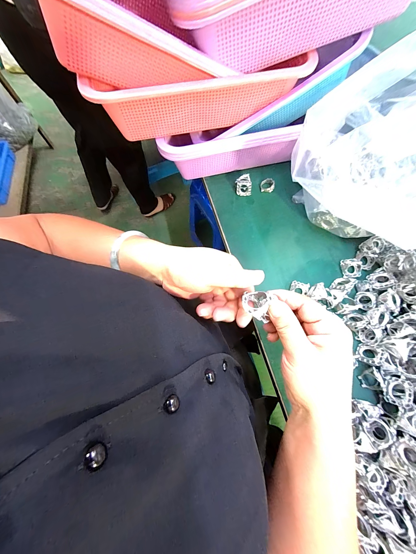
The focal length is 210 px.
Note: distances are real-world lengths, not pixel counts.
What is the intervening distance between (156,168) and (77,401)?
1236mm

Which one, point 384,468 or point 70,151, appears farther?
point 70,151

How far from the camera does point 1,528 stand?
8.2cm

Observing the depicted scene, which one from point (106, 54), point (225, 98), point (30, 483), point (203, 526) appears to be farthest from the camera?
point (225, 98)

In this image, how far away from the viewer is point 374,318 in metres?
0.281

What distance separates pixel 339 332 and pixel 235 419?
0.373 ft

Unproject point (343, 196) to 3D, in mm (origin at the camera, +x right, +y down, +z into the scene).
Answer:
(152, -90, 238)

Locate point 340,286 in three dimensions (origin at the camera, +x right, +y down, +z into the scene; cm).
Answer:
(19.4, 1.4, 31.0)

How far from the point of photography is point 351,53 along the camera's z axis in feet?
0.892

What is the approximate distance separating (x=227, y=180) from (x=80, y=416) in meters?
0.410

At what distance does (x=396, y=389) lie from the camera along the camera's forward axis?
10.44 inches

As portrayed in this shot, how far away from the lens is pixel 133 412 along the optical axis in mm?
124

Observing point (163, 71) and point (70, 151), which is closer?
point (163, 71)

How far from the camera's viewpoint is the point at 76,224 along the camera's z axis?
269mm

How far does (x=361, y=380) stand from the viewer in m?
0.278

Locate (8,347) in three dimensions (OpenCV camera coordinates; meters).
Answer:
(-0.107, 0.038, 0.114)

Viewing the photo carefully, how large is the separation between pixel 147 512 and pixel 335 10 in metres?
0.465

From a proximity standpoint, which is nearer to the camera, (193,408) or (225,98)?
(193,408)

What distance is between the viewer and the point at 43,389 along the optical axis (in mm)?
110

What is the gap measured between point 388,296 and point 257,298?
0.659 feet

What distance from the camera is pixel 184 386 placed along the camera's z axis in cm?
15.2

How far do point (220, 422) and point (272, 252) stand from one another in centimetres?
26.5

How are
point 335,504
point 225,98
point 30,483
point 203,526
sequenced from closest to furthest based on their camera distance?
point 30,483 < point 203,526 < point 335,504 < point 225,98
